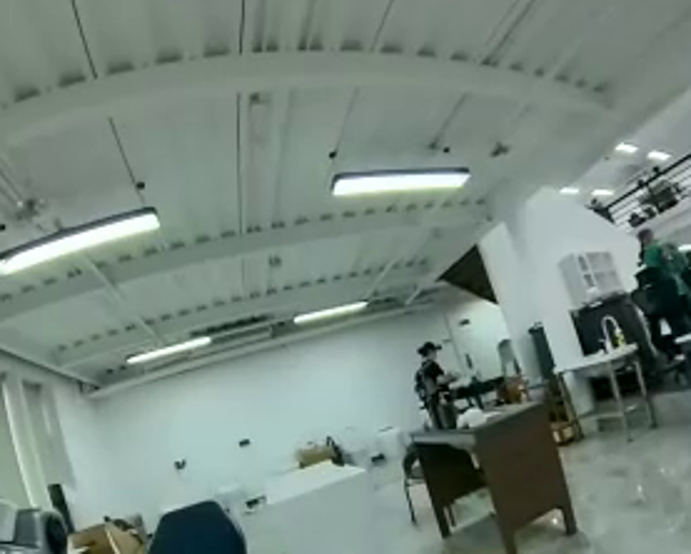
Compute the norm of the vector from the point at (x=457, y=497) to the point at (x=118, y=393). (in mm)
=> About 4706 millimetres.
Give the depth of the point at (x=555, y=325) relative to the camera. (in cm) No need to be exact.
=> About 355 centimetres.
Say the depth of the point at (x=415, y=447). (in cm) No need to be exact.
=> About 216 centimetres.
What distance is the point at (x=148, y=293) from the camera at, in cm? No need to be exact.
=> About 400 centimetres.
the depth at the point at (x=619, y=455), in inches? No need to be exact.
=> About 87 inches.
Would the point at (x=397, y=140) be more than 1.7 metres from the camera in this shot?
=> Yes.
